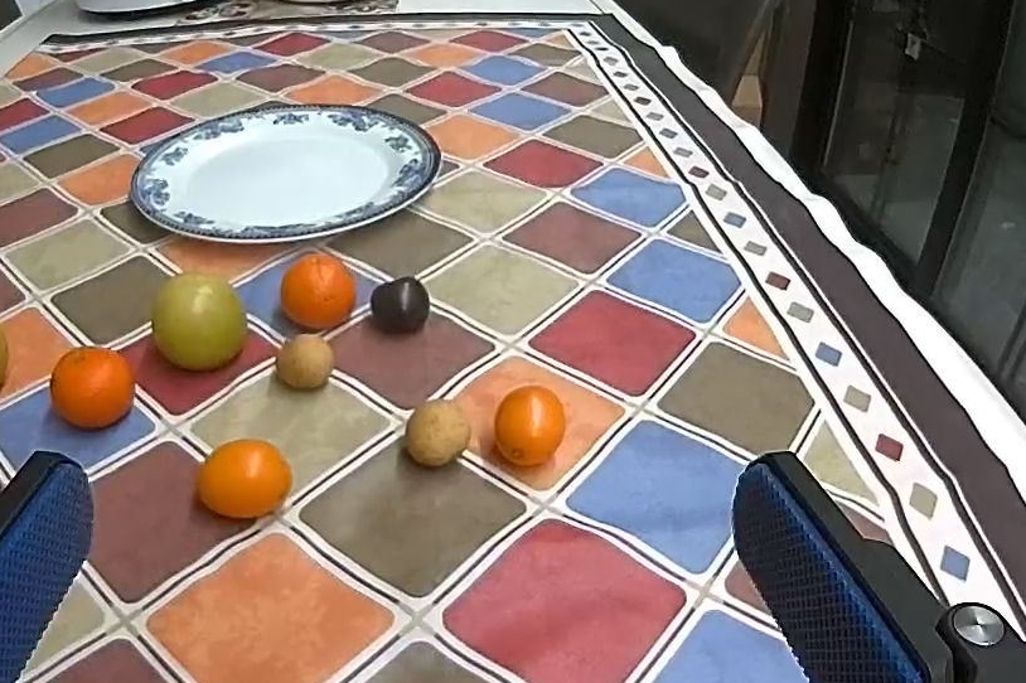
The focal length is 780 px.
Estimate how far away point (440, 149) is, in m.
0.59
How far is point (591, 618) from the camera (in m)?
0.25
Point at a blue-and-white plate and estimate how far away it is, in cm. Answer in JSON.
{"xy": [265, 170], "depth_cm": 55.2}
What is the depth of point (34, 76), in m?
0.79
